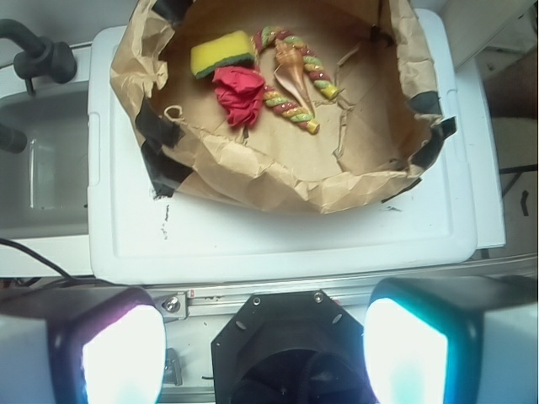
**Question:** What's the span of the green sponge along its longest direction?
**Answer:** 2.6 in

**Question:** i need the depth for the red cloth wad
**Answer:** 9.9 in

